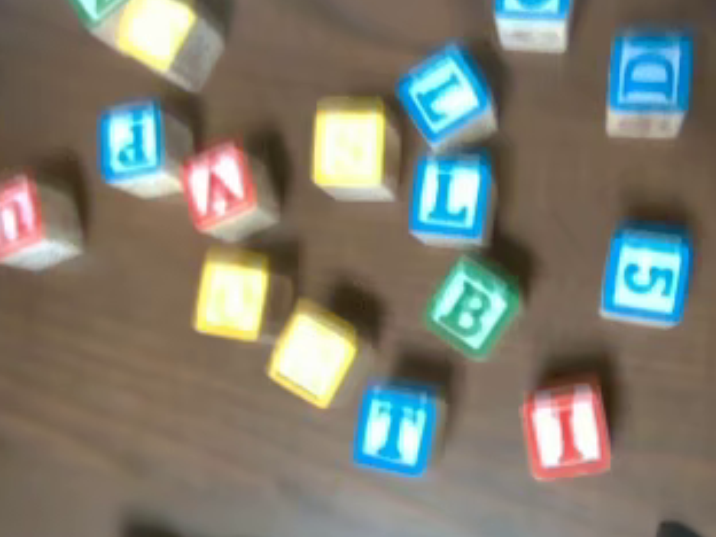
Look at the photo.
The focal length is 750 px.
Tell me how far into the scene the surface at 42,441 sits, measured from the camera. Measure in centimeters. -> 37.9 centimeters.
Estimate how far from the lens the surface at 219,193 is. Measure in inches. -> 13.2 inches.
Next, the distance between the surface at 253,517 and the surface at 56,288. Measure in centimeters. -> 15.2 centimeters.
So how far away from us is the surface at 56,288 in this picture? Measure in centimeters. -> 38.8 centimeters.
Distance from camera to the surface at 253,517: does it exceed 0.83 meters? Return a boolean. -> False
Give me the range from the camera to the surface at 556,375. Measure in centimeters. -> 30.9 centimeters.
